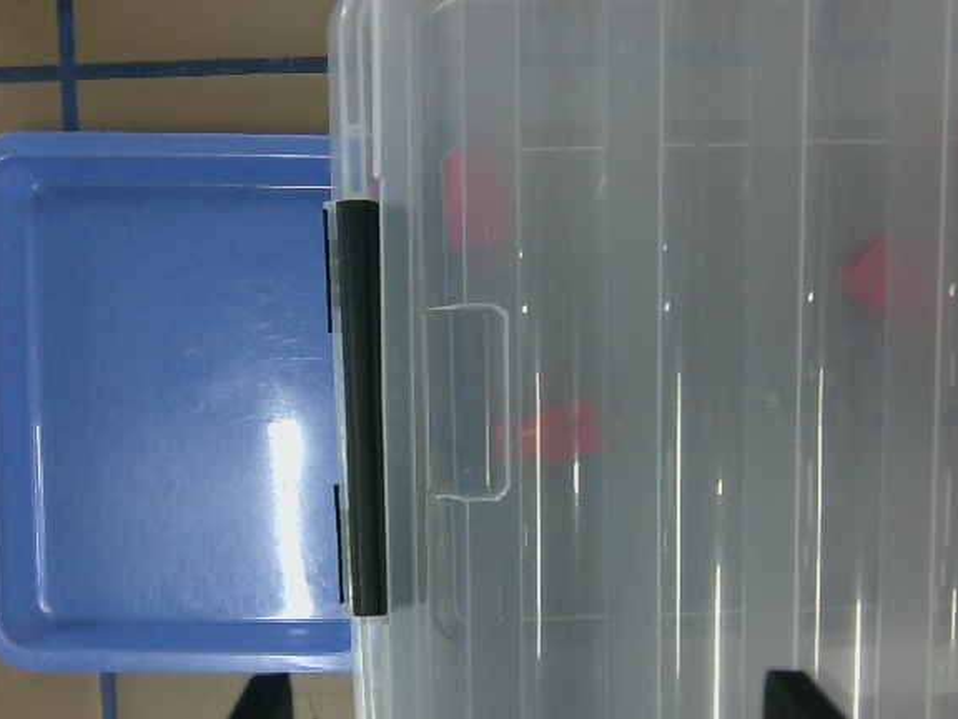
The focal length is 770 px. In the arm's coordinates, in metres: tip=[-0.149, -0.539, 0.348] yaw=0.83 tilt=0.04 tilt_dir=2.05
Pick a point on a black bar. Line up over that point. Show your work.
Black bar: pixel (360, 410)
Where the gripper would land: (485, 455)
Error right in the image ~ -0.058 m
Error up in the image ~ 0.044 m
Image right, in the arm's axes = (cos(yaw), sin(yaw)) = (cos(0.83), sin(0.83)) = (0.675, 0.738)
Image up, in the arm's axes = (-sin(yaw), cos(yaw)) = (-0.738, 0.675)
Move = error right * image right + error up * image up = -0.058 * (0.675, 0.738) + 0.044 * (-0.738, 0.675) = (-0.072, -0.013) m
Target = tip + move = (-0.149, -0.539) + (-0.072, -0.013) = (-0.221, -0.552) m
Length of the move = sqrt((-0.072)**2 + (-0.013)**2) = 0.073 m
Lined up before the move (within 0.02 m)? 0.073 >= 0.02, so no
